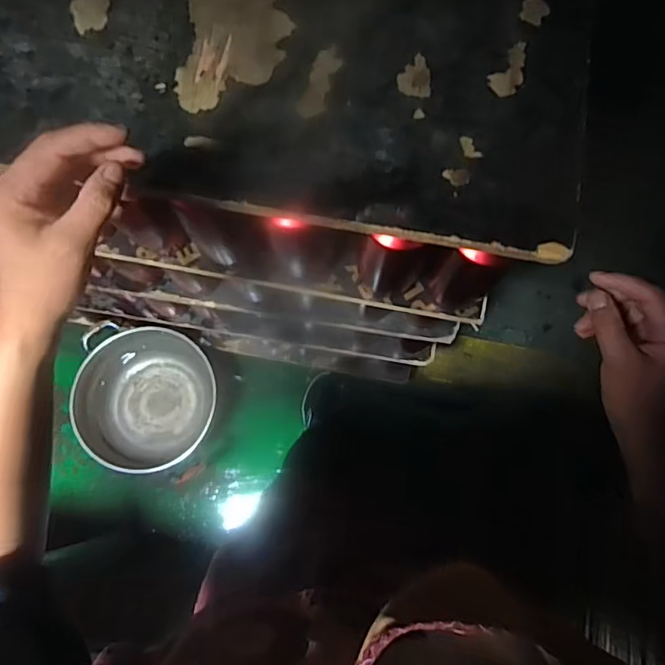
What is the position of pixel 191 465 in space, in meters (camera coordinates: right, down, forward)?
(-0.319, 0.300, 1.194)

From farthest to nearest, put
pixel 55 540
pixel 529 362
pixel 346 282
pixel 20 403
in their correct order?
pixel 529 362 → pixel 55 540 → pixel 346 282 → pixel 20 403

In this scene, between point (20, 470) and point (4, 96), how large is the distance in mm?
355

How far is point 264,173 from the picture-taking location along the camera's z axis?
1.547 ft

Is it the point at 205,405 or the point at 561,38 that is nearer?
the point at 561,38

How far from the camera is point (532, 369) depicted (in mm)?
1460

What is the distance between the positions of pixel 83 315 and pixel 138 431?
1.046ft

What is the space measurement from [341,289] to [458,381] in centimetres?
91.6

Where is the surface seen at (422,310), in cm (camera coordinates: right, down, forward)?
(11.6, -2.8, 67.8)

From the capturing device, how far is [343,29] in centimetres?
50.2

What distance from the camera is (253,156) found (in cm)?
47.6

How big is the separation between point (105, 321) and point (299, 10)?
36.97 inches

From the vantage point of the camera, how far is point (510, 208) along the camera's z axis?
46.4 centimetres

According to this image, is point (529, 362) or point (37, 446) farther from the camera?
point (529, 362)

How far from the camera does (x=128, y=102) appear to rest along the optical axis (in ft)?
1.603

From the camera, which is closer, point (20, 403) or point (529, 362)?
point (20, 403)

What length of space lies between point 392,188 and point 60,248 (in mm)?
273

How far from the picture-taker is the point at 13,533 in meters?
0.349

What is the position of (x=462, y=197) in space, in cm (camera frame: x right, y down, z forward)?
(11.5, -11.9, 46.4)

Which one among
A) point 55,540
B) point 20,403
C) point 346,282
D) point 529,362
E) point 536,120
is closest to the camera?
point 20,403

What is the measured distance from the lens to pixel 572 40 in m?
0.496

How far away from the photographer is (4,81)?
49.6 cm

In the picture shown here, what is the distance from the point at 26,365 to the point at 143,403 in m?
1.049
